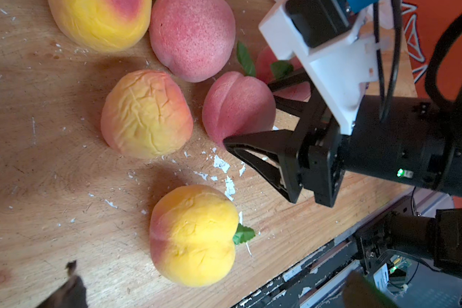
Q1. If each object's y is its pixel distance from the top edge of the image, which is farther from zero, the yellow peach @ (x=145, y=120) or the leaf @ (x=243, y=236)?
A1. the leaf

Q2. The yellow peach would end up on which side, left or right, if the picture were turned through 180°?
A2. right

